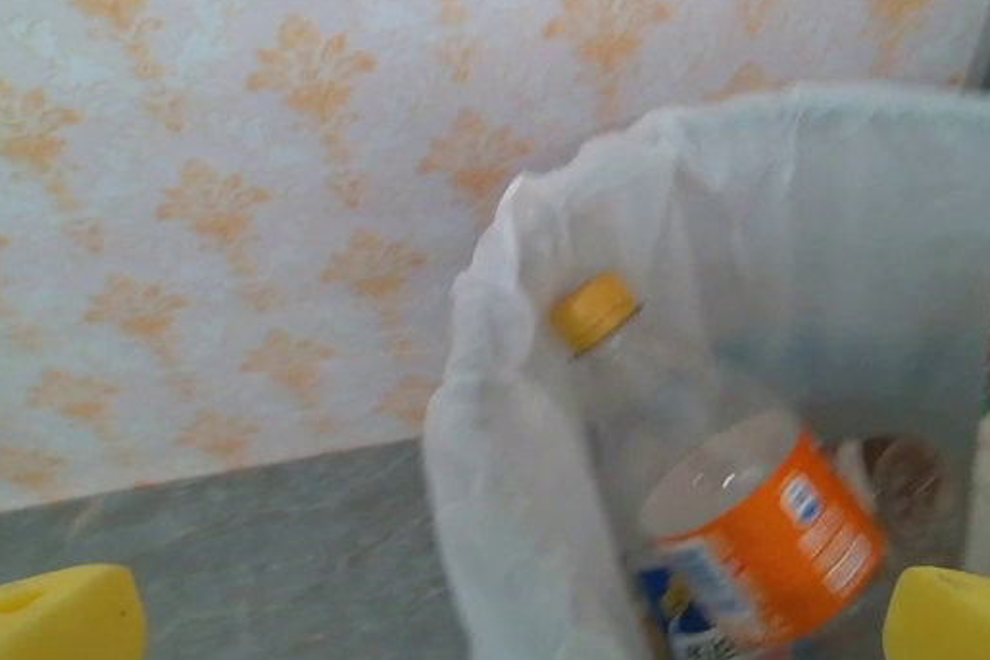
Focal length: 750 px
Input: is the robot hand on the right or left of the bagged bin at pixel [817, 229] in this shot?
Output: Left.
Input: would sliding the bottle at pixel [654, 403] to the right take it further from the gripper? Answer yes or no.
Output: Yes.
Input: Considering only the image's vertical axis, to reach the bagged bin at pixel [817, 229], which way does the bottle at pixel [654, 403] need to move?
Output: Up.
